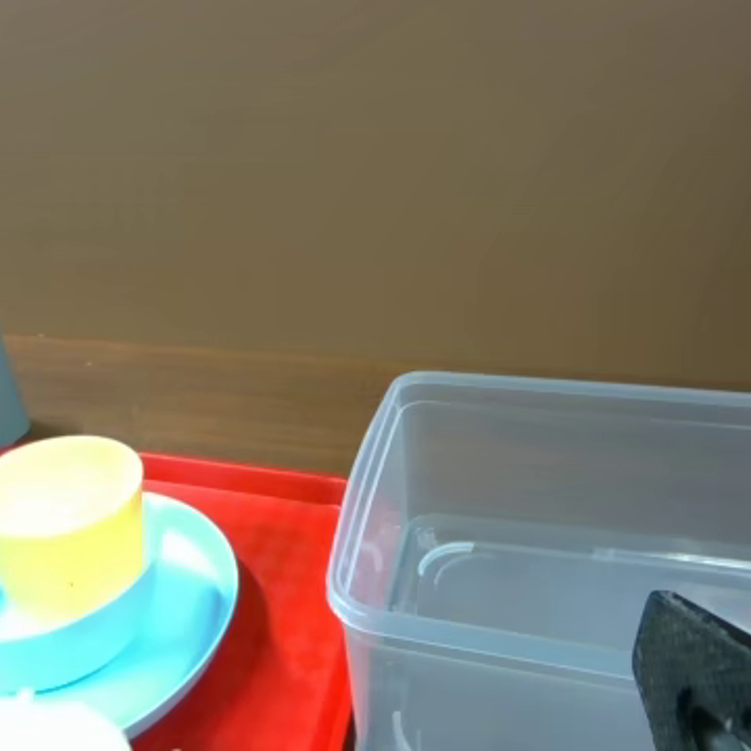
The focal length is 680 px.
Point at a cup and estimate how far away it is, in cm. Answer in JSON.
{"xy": [55, 497], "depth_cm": 29.8}
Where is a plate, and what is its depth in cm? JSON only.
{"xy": [134, 689], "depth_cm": 29.3}
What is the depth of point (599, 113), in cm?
50.3
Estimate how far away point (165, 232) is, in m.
0.635
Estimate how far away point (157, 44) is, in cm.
56.3
